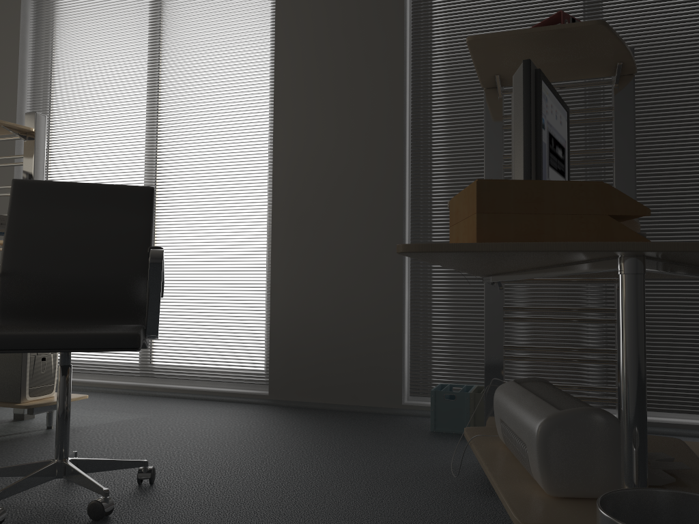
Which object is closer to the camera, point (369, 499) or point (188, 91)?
point (369, 499)

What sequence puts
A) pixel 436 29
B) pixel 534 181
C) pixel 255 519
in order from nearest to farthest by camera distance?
pixel 534 181 → pixel 255 519 → pixel 436 29

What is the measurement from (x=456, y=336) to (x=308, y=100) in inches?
63.1

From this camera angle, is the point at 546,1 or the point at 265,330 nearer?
the point at 546,1

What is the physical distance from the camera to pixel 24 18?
14.3 feet

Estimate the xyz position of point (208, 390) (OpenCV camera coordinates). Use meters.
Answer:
(-0.86, 0.78, 3.69)

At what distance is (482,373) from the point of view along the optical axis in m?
3.22

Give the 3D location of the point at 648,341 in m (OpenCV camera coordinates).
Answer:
(1.47, 0.39, 2.98)

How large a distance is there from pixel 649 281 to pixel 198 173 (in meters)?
2.66

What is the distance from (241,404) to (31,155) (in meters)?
1.75

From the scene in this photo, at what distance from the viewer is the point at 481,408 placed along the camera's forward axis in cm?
281

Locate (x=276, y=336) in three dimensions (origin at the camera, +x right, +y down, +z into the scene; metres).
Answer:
(-0.43, 0.43, 3.54)

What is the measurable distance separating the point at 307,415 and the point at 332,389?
0.26 metres

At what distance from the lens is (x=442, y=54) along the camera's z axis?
133 inches

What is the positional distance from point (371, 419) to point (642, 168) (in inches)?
73.5

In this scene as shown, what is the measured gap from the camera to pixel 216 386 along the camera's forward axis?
150 inches

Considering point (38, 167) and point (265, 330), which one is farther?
point (265, 330)

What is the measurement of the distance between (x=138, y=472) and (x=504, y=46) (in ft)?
6.08

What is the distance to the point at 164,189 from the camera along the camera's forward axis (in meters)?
4.06

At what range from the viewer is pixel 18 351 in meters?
1.60

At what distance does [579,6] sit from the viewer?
3176 mm

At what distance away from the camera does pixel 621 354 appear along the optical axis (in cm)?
102

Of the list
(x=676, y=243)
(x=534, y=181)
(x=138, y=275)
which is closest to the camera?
(x=676, y=243)
